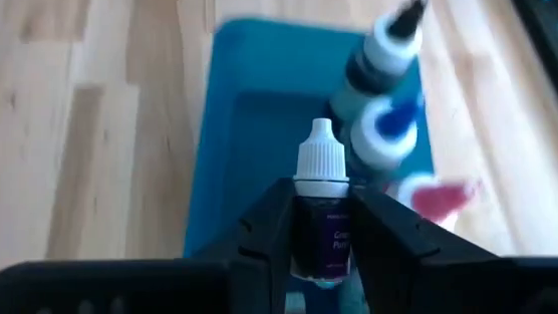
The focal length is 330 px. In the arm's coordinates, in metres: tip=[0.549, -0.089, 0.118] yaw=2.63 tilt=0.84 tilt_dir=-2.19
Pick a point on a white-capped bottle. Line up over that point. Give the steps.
White-capped bottle: pixel (321, 205)
Spot straight below the gripper: (323, 189)
Gap right in the image ≈ -0.004 m
Gap up in the image ≈ -0.009 m
Image right, in the arm's axes = (cos(yaw), sin(yaw)) = (cos(2.63), sin(2.63)) = (-0.872, 0.490)
Image up, in the arm's axes = (-sin(yaw), cos(yaw)) = (-0.490, -0.872)
Move = gap right × image right + gap up × image up = -0.004 × (-0.872, 0.490) + (-0.009) × (-0.490, -0.872) = (0.008, 0.006) m
New position = tip + move = (0.549, -0.089) + (0.008, 0.006) = (0.557, -0.083) m
Length of the move = √(0.008² + 0.006²) = 0.010 m
Lined up before the move (within 0.02 m)? 0.010 < 0.02, so yes
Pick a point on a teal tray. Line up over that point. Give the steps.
Teal tray: pixel (257, 123)
Spot straight below the gripper: (323, 189)
Gap right in the image ≈ -0.024 m
Gap up in the image ≈ 0.083 m
Image right, in the arm's axes = (cos(yaw), sin(yaw)) = (cos(2.63), sin(2.63)) = (-0.872, 0.490)
Image up, in the arm's axes = (-sin(yaw), cos(yaw)) = (-0.490, -0.872)
Move = gap right × image right + gap up × image up = -0.024 × (-0.872, 0.490) + 0.083 × (-0.490, -0.872) = (-0.020, -0.084) m
New position = tip + move = (0.549, -0.089) + (-0.020, -0.084) = (0.529, -0.173) m
Length of the move = √((-0.020)² + (-0.084)²) = 0.086 m
Lined up before the move (within 0.02 m)? 0.086 ≥ 0.02, so no
